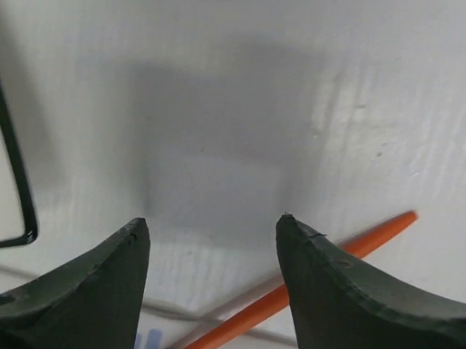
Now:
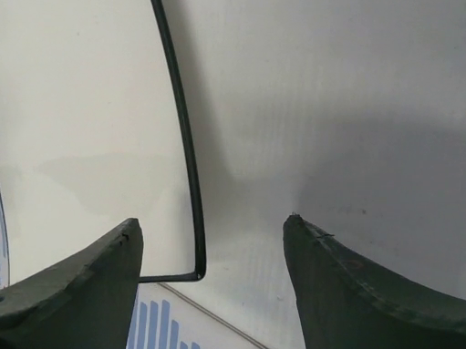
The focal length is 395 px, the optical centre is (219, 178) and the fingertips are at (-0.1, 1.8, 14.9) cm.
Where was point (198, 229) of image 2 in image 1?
[21, 184]
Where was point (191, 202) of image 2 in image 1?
[6, 153]
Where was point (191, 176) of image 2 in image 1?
[6, 115]
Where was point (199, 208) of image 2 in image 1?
[17, 158]
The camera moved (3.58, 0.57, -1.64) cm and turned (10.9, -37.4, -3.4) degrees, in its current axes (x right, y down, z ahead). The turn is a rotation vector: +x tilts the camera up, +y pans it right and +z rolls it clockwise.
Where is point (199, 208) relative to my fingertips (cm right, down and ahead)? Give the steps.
Match in image 1: (17, 158)
Lens distortion: small
Corrected for the turn = (17, 158) rotated by (-10.9, 37.4, 3.4) degrees = (290, 231)
Shift in x = 290 − 199 = 91 px
Pixels from centre = 290 − 219 = 71 px
Depth = (focal length × move right − pixels from centre × move ahead) / shift = (395 × 3.58 − 71 × (-1.64)) / 91 = (1414.1 − (-116.44)) / 91 = 1530.54 / 91 = 16.8 cm
Right of the camera = (x − centre x) × depth / focal length = (199 − 219) × 16.8 / 395 = -0.9 cm
Down from the camera = (y − centre y) × depth / focal length = (208 − 178) × 16.8 / 395 = 1.3 cm
From the fingertips = (right, down, depth) − fingertips = (-0.9, 1.3, 16.8) − (-0.1, 1.8, 14.9) = (-0.8, -0.5, 1.9) cm
If I closed now, would that point be between the fingertips? no
